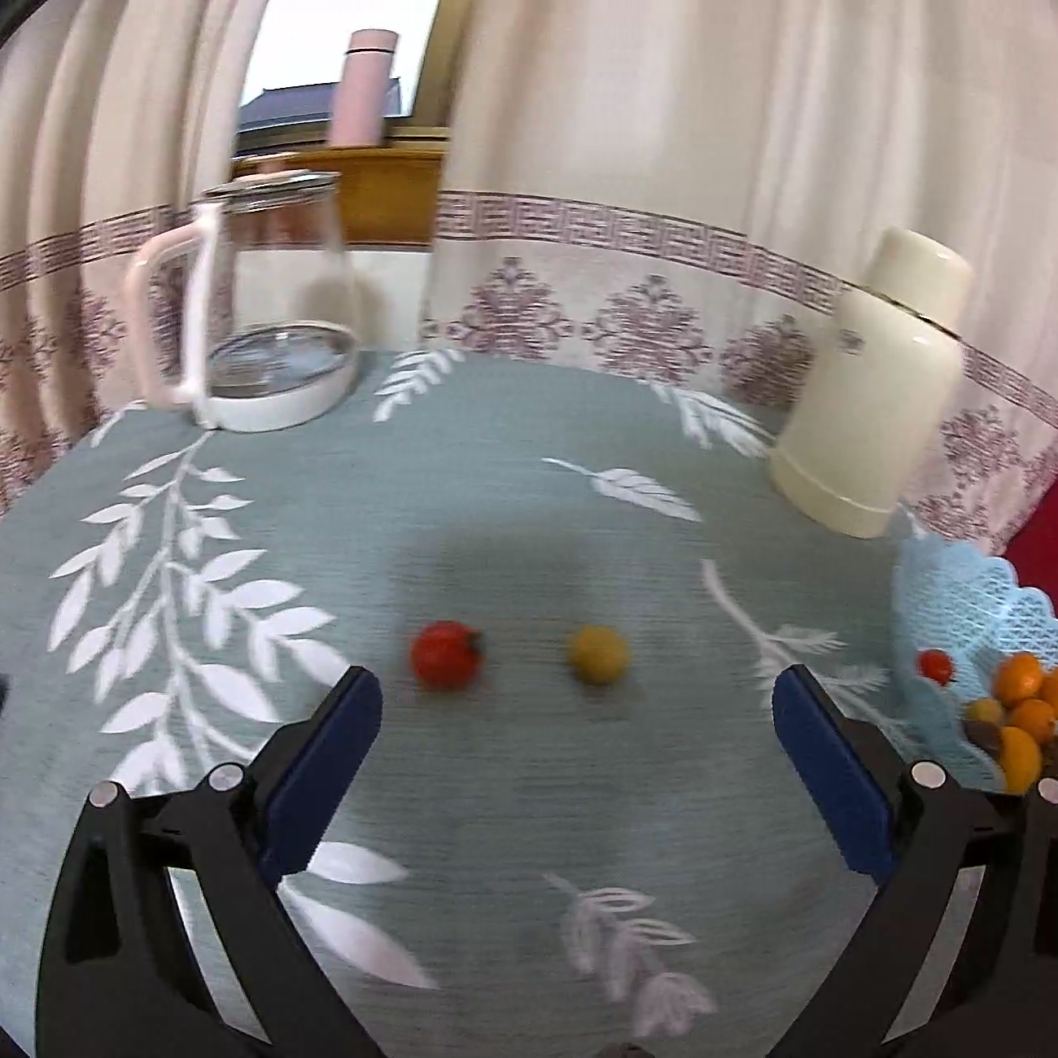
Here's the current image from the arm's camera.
Which is the more faraway one, the blue basket or the small red fruit at <444, 652>? Reply in plain English. The more distant is the blue basket.
Let's figure out how wide the small yellow fruit at <598, 652> is. Reply in plain English. Probably around 2.5 cm.
